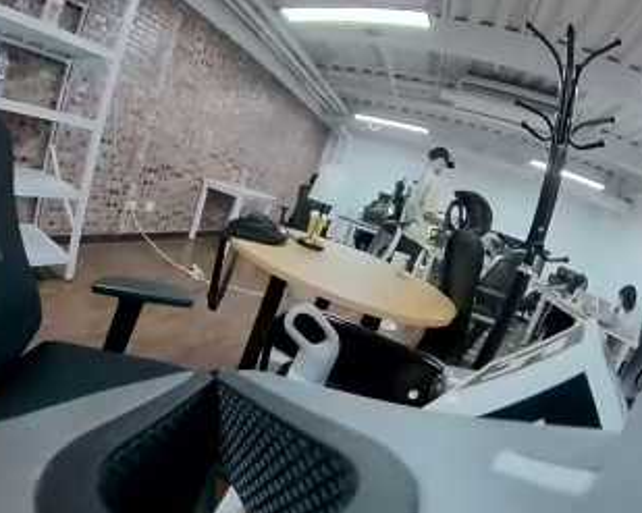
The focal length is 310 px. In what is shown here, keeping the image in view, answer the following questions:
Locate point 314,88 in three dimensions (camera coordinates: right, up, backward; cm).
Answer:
(2.6, 261.5, -462.0)

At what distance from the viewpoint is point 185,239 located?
3.245 meters

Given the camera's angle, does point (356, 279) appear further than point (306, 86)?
No

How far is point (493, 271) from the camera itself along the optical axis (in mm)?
3240

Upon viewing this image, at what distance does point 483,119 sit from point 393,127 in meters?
1.507

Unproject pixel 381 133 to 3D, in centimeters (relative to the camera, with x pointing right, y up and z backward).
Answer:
(113.7, 211.8, -550.9)

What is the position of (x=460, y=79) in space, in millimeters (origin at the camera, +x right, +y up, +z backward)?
(1756, 1989, -3490)

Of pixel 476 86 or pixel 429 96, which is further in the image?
pixel 429 96

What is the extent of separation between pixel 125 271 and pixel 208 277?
0.728 metres

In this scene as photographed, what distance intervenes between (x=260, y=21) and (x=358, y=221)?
3156mm

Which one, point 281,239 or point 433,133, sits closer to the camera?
point 281,239

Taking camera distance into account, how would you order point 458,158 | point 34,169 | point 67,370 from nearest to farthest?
point 67,370 → point 34,169 → point 458,158

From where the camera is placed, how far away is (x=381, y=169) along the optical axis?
18.372 ft

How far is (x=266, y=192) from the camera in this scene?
16.004 feet

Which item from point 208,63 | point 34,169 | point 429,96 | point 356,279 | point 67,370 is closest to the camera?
point 67,370

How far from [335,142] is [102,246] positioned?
4793 mm

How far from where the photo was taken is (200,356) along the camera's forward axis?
152.6 cm

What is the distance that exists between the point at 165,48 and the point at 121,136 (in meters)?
0.898

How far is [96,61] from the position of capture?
1539 mm

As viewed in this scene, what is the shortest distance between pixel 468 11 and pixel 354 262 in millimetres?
2757

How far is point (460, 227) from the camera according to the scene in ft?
4.278

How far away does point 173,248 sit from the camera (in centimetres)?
286.0

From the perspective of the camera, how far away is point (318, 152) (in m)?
6.468
